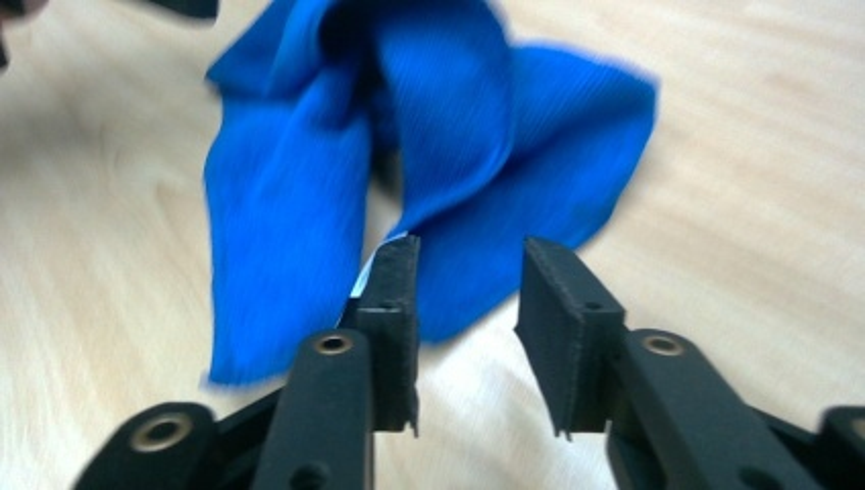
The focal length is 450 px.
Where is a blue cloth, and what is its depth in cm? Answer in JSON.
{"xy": [349, 78], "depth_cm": 18.7}
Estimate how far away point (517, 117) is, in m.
0.16
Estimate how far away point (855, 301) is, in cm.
14.0
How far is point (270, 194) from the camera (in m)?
0.18
